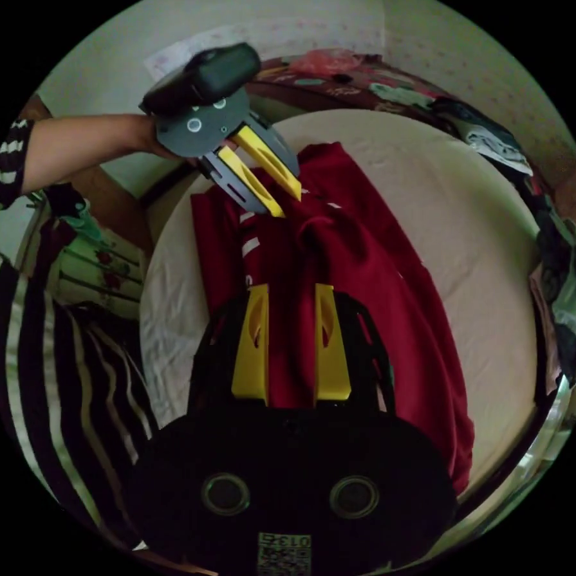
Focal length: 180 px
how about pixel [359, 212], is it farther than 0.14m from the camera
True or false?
True

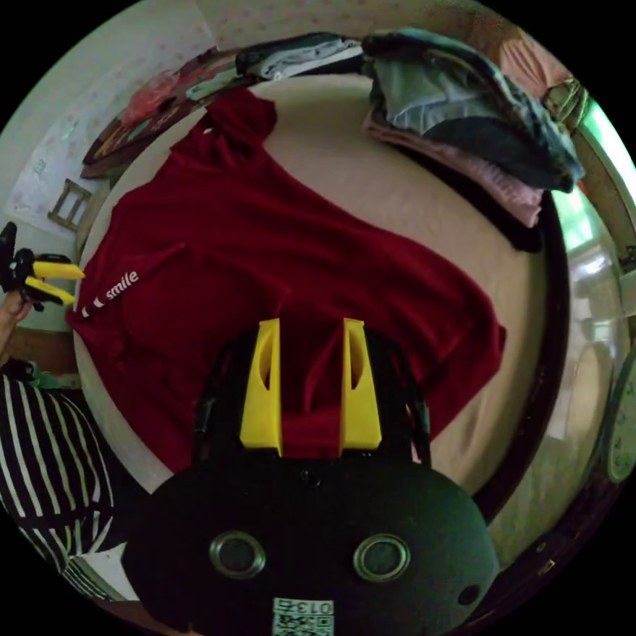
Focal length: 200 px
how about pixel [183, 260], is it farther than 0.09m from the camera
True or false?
True

